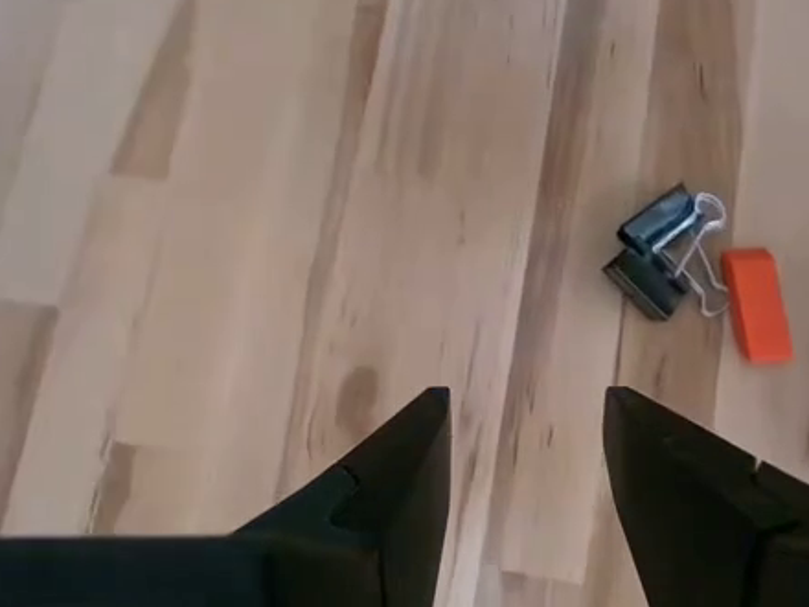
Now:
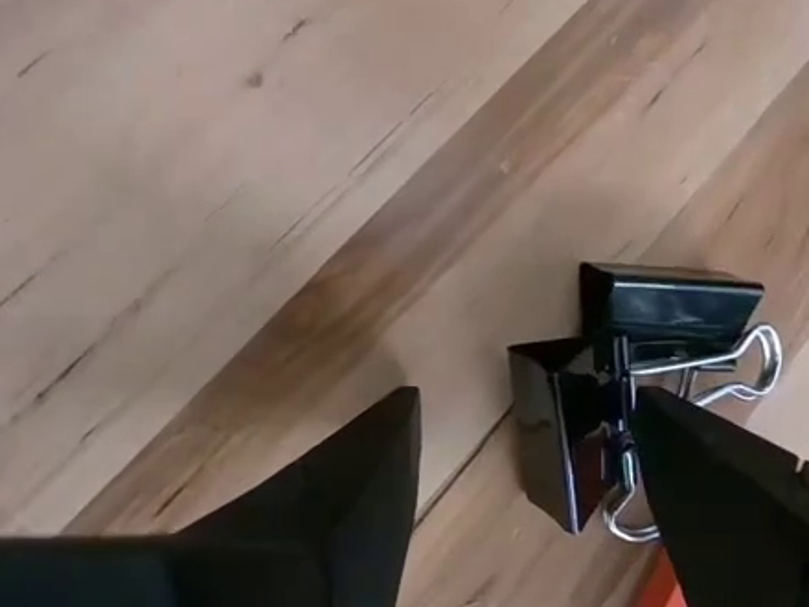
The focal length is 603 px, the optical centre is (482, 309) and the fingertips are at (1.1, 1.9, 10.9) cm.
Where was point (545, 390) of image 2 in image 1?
[621, 278]
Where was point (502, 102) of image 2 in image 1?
[544, 183]
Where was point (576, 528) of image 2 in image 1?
[671, 314]
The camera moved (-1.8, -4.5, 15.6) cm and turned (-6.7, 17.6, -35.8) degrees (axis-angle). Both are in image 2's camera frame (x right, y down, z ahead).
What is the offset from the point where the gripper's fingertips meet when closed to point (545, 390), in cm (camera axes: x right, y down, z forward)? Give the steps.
Same point in image 1: (621, 278)
Lens distortion: small
Without the rotation = (621, 278) rotated by (6.7, -17.6, 35.8) degrees = (458, 242)
Shift in y = 242 - 390 = -148 px
Pixels from centre = 242 - 309 = -67 px
Depth = (focal length * move down - pixels from centre * move ahead) / shift = (603 * (-4.5) - (-67) * 15.6) / (-148) = (-2713.5 - (-1045.2)) / (-148) = -1668.3 / (-148) = 11.3 cm
Right of the camera = (x - centre x) * depth / focal length = (545 - 482) * 11.3 / 603 = 1.2 cm
Down from the camera = (y - centre y) * depth / focal length = (390 - 309) * 11.3 / 603 = 1.5 cm
From the fingertips = (right, down, depth) - fingertips = (1.2, 1.5, 11.3) - (1.1, 1.9, 10.9) = (0.1, -0.4, 0.4) cm
Would closing now pinch that exact spot? yes
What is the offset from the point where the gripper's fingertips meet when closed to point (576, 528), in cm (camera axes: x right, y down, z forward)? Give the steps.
Same point in image 1: (671, 314)
Lens distortion: small
Without the rotation = (671, 314) rotated by (6.7, -17.6, 35.8) degrees = (475, 298)
Shift in y = 298 - 528 = -230 px
Pixels from centre = 298 - 309 = -11 px
Depth = (focal length * move down - pixels from centre * move ahead) / shift = (603 * (-4.5) - (-11) * 15.6) / (-230) = (-2713.5 - (-171.6)) / (-230) = -2541.9 / (-230) = 11.1 cm
Right of the camera = (x - centre x) * depth / focal length = (576 - 482) * 11.1 / 603 = 1.7 cm
Down from the camera = (y - centre y) * depth / focal length = (528 - 309) * 11.1 / 603 = 4.0 cm
From the fingertips = (right, down, depth) - fingertips = (1.7, 4.0, 11.1) - (1.1, 1.9, 10.9) = (0.6, 2.1, 0.2) cm
Would closing now pinch that exact spot? no
